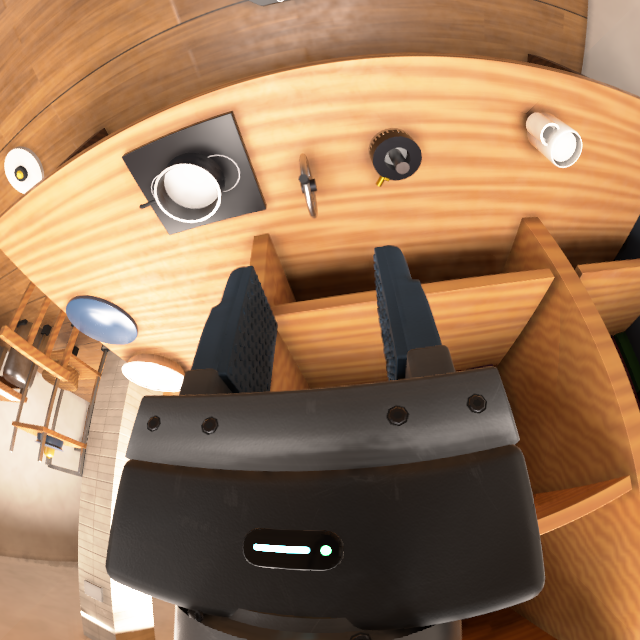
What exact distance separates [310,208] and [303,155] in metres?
0.103

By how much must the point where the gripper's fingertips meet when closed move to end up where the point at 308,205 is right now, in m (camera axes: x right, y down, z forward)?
(-0.021, -0.190, 0.384)

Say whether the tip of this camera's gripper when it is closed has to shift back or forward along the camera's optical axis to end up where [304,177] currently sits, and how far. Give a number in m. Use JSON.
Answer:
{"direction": "forward", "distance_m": 0.335}

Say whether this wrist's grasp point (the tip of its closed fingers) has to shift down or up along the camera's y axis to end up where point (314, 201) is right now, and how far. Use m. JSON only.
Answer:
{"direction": "up", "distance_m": 0.231}

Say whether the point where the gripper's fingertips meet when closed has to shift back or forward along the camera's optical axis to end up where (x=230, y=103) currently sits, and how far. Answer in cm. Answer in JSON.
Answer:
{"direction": "forward", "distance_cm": 31.9}

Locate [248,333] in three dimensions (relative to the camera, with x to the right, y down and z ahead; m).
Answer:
(-0.025, 0.005, 0.107)

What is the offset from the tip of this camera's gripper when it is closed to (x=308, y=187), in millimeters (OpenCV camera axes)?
(-20, -215, 362)

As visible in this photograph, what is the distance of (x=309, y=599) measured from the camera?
3.8 centimetres

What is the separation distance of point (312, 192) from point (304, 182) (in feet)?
0.457

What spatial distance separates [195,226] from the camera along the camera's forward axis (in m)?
0.666

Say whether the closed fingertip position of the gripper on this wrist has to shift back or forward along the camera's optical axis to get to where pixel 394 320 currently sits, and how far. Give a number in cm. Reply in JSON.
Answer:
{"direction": "back", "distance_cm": 4.3}

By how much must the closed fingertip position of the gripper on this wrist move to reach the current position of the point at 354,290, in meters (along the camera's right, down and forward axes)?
(0.106, -0.078, 0.799)

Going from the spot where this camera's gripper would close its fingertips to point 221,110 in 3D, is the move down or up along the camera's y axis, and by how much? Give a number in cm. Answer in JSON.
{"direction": "up", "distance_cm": 38.1}

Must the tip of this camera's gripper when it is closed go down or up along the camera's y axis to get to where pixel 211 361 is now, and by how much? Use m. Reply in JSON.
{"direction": "down", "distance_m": 0.025}

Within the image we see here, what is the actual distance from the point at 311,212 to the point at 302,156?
0.350ft

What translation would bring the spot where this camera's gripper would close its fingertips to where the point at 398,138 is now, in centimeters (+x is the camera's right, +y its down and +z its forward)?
(14.6, -32.5, 35.6)

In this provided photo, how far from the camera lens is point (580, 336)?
511 millimetres

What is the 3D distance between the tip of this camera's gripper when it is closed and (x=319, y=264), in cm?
71.2

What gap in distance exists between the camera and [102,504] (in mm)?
1643

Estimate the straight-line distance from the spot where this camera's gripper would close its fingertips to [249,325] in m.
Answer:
0.037
